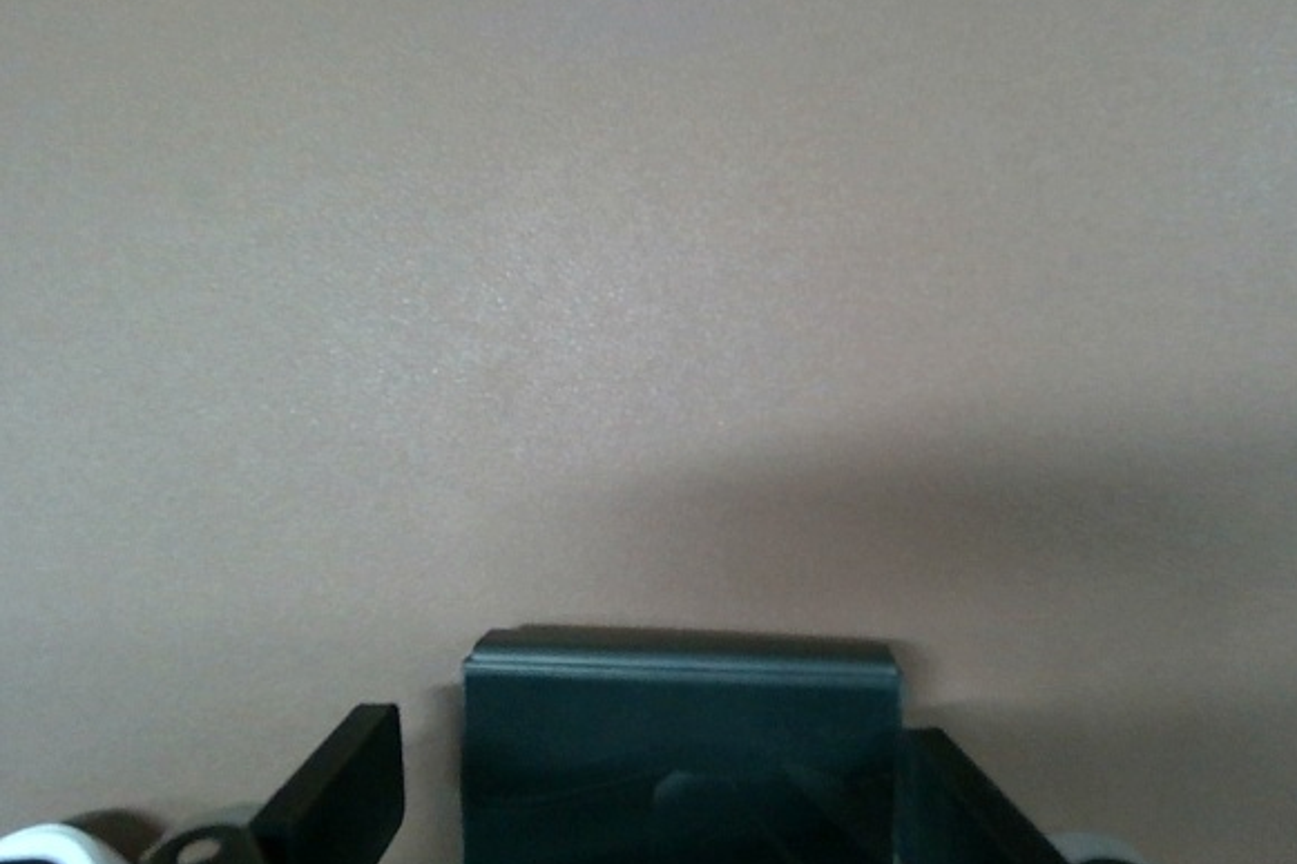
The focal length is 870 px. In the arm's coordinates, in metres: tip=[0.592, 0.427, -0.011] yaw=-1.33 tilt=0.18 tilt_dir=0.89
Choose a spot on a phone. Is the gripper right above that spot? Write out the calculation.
Phone: at (675, 791)
Going straight down, the gripper lands at: (663, 730)
Error right in the picture ~ 0.006 m
Error up in the picture ~ -0.002 m
Picture right, in the arm's axes = (cos(yaw), sin(yaw)) = (cos(-1.33), sin(-1.33)) = (0.238, -0.971)
Picture up, in the arm's axes = (-sin(yaw), cos(yaw)) = (0.971, 0.238)
Move = error right * picture right + error up * picture up = 0.006 * (0.238, -0.971) + (-0.002) * (0.971, 0.238) = (-0.001, -0.006) m
New position = tip + move = (0.592, 0.427) + (-0.001, -0.006) = (0.591, 0.421) m
Length of the move = sqrt((-0.001)**2 + (-0.006)**2) = 0.006 m
Lined up (within 0.02 m)? 0.006 < 0.02, so yes
